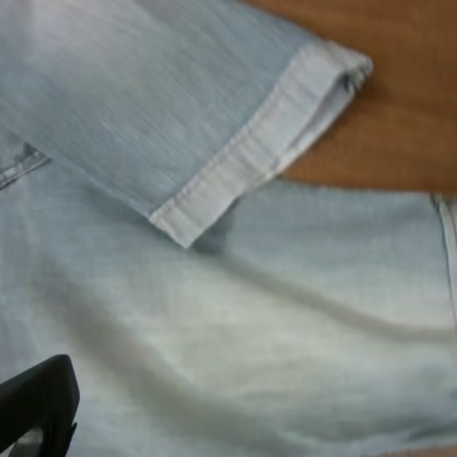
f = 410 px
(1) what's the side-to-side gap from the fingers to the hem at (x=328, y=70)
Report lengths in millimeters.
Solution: 32 mm to the right.
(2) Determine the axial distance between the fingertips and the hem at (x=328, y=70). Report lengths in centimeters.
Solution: Roughly 26.1 cm.
